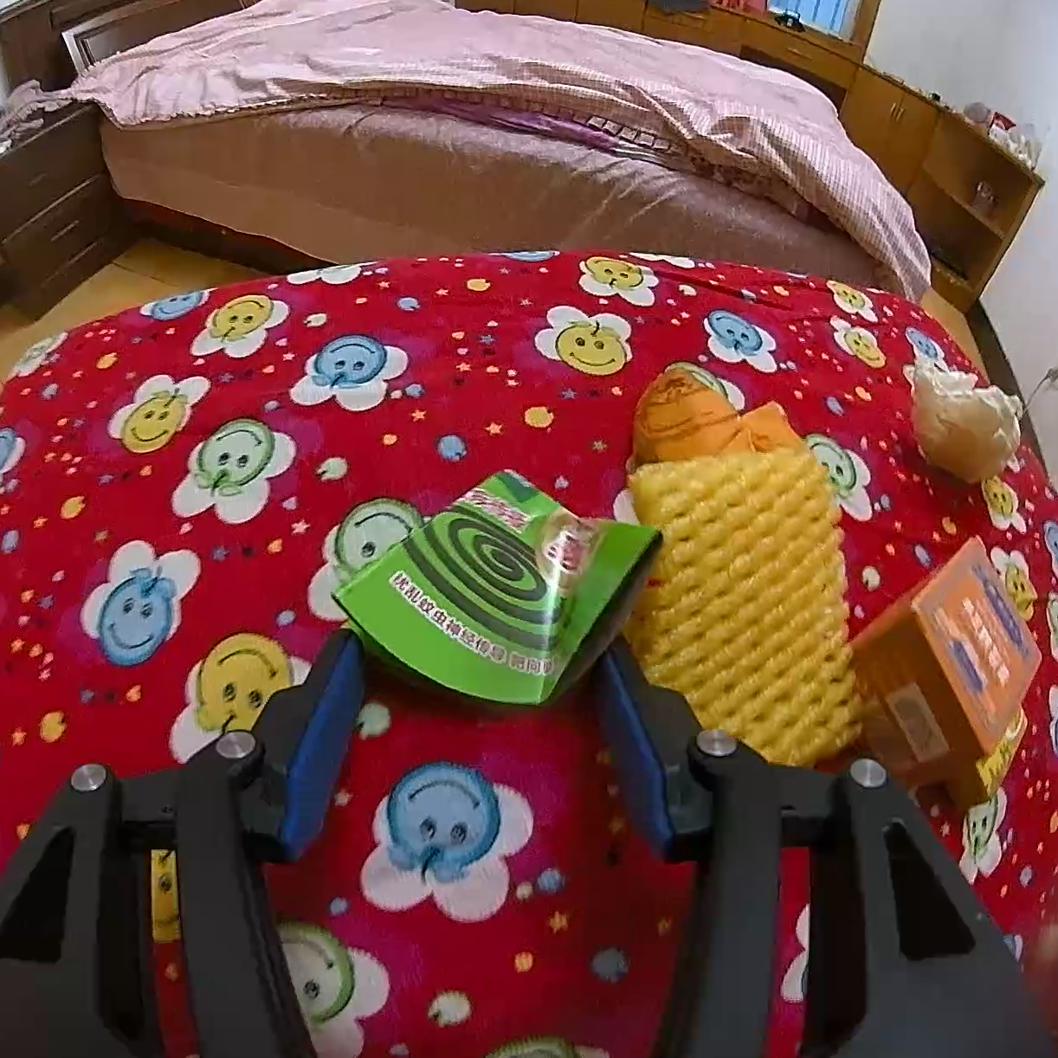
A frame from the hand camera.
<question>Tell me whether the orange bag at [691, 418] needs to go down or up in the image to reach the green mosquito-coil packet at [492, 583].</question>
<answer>down</answer>
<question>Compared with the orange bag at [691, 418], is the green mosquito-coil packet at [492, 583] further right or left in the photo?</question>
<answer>left</answer>
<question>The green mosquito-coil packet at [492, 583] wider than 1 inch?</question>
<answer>yes</answer>
